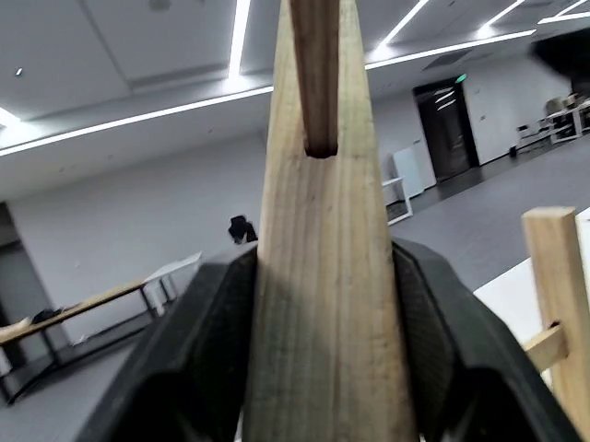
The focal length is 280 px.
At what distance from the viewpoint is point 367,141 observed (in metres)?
0.10

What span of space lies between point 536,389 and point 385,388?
29 millimetres

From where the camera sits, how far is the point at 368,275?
74mm

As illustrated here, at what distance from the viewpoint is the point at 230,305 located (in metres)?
0.07

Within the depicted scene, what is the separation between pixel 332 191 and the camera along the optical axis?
0.279 ft

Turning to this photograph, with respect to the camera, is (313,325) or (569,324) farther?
(569,324)

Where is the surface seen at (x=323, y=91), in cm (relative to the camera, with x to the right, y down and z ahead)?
(0.5, -3.8, 7.5)

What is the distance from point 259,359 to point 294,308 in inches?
0.59

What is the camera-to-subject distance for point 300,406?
66 millimetres

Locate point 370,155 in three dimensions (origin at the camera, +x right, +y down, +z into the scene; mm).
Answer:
(22, -27, 93)

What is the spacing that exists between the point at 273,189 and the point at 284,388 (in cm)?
5.5

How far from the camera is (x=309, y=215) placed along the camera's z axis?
8.2 cm

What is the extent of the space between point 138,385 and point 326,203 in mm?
61

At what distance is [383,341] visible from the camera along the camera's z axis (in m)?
0.07

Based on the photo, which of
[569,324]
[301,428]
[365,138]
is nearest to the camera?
[301,428]

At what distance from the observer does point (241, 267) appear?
0.07 metres

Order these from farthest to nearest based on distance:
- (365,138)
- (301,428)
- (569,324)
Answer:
(569,324), (365,138), (301,428)

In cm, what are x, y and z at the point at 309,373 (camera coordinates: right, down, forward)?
(0.1, 3.4, 6.8)

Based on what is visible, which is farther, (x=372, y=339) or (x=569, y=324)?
(x=569, y=324)

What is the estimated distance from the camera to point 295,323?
0.07 metres

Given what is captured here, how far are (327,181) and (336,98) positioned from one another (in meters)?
0.02

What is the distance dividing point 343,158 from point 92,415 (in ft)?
0.28
